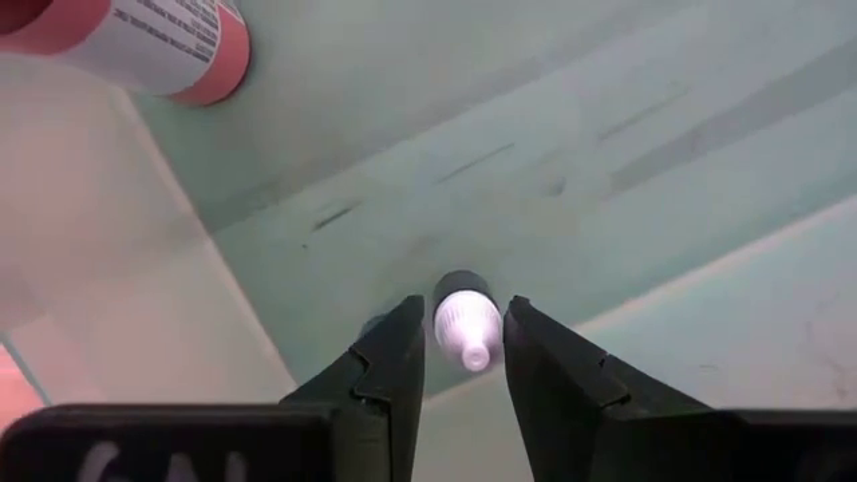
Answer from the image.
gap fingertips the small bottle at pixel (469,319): 0.007 m.
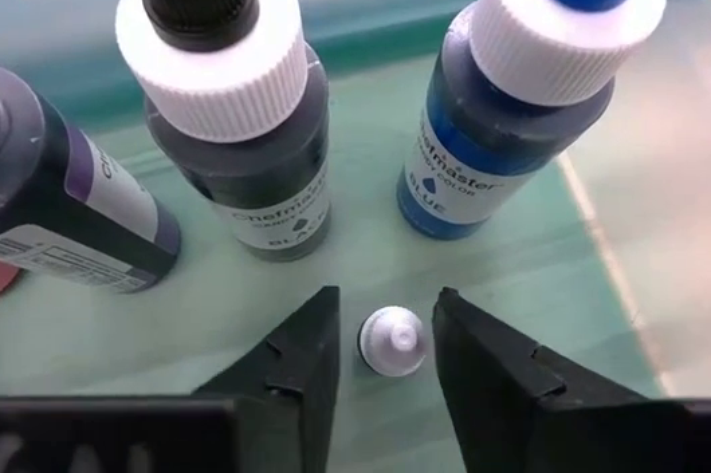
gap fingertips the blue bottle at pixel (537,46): 0.067 m.
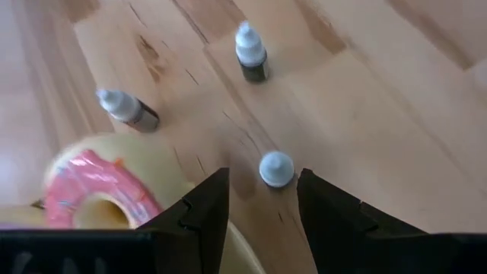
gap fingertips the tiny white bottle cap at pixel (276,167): 0.026 m.
